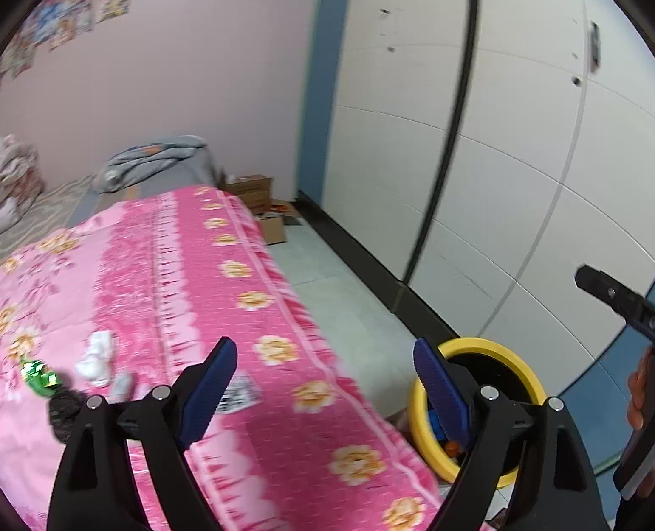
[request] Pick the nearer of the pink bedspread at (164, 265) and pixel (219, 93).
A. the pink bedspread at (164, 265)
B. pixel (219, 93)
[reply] A
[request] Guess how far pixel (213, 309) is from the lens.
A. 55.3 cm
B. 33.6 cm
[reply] B
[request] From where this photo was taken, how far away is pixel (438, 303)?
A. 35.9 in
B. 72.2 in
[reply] A
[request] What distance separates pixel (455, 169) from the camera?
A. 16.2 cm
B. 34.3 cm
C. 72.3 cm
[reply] C
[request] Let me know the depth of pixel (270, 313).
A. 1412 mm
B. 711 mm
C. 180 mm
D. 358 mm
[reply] D
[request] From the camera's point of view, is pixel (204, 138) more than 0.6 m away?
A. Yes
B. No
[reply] A
